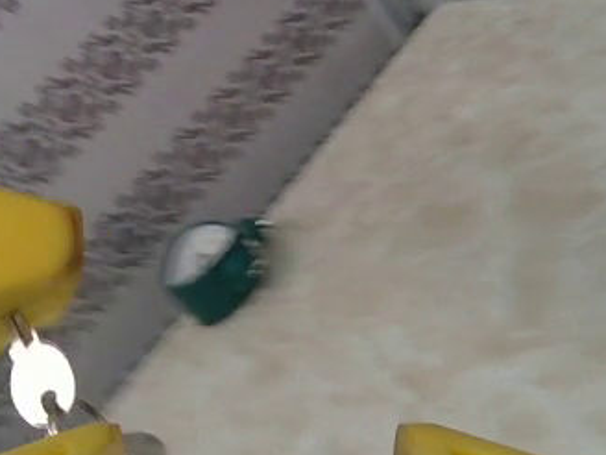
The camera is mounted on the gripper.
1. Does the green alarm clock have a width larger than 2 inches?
Yes
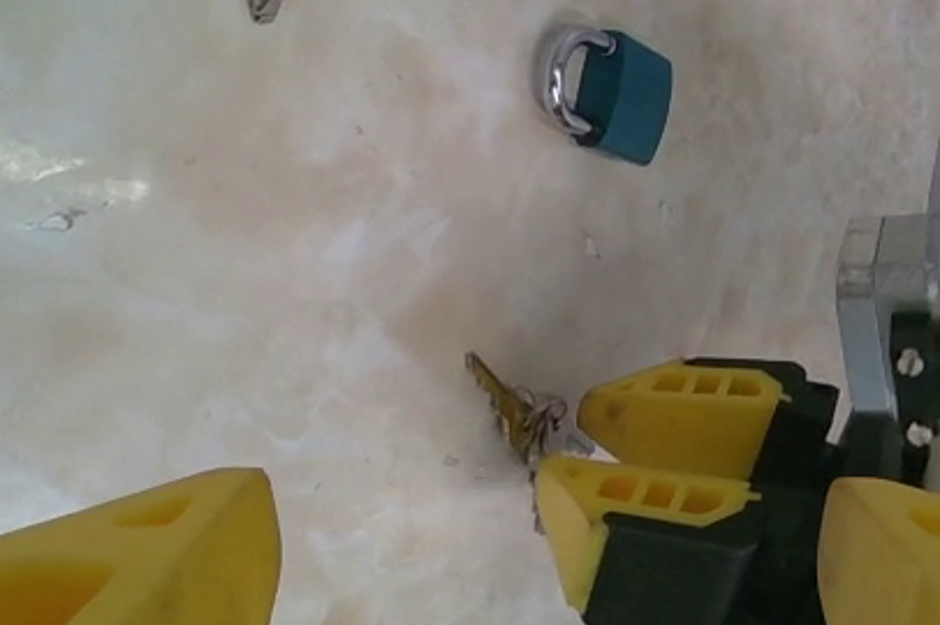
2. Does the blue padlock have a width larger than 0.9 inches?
Yes
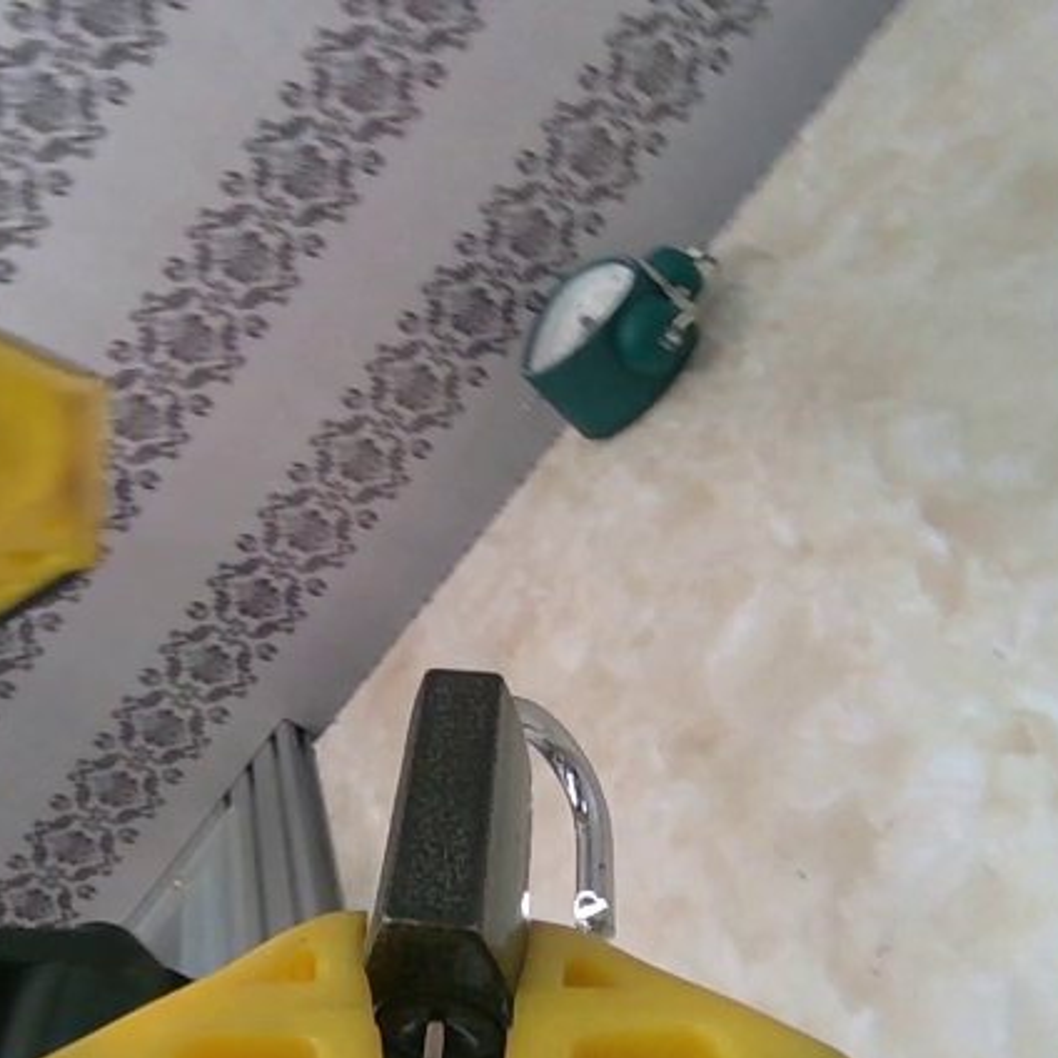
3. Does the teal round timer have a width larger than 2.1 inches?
Yes
